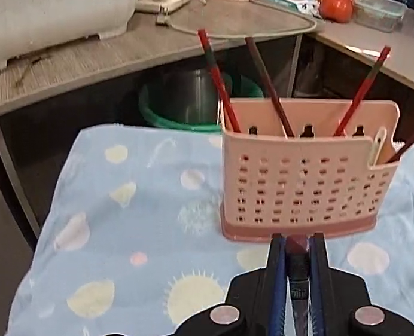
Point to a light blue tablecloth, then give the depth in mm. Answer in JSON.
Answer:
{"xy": [128, 238], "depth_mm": 409}

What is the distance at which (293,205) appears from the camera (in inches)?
14.66

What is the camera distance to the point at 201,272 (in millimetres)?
368

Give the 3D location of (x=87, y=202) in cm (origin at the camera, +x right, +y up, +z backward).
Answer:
(-14.8, -4.3, -43.4)

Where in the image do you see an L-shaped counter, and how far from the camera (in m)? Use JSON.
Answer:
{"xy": [69, 65], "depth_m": 0.614}

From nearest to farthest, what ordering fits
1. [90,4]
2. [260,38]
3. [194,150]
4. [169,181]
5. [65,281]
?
1. [65,281]
2. [169,181]
3. [194,150]
4. [90,4]
5. [260,38]

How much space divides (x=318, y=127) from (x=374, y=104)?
6.7 cm

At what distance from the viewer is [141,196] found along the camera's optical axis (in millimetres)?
444

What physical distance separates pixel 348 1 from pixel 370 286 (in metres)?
0.851

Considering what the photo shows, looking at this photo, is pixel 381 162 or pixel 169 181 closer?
pixel 381 162

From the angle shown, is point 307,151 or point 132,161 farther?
point 132,161

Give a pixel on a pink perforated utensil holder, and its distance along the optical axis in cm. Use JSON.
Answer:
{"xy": [306, 179], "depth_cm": 34.6}

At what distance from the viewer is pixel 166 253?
392 millimetres

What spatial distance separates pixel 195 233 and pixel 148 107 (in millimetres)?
634

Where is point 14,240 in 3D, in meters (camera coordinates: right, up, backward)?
(-0.443, -0.162, -0.739)

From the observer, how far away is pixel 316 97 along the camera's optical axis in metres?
1.093

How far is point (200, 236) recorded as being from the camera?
416mm

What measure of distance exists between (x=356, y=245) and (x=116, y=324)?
0.275 m

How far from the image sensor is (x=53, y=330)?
1.029ft

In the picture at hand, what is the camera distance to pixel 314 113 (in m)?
0.371

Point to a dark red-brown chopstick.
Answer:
(299,292)
